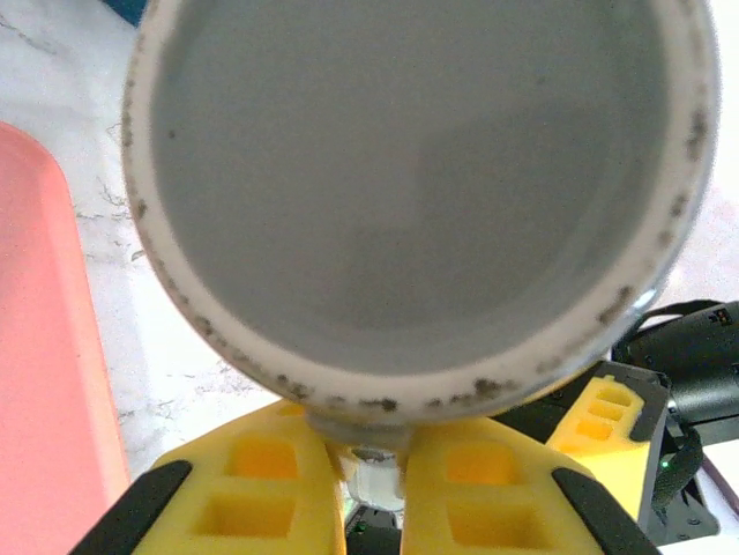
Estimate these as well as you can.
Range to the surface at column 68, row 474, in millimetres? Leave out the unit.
249
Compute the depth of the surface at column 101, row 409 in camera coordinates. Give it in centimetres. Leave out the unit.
26.9
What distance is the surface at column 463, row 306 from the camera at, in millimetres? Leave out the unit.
60
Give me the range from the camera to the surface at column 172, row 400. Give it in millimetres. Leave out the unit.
321
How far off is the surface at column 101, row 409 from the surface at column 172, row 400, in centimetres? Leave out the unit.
5.7
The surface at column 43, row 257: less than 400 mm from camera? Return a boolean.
True
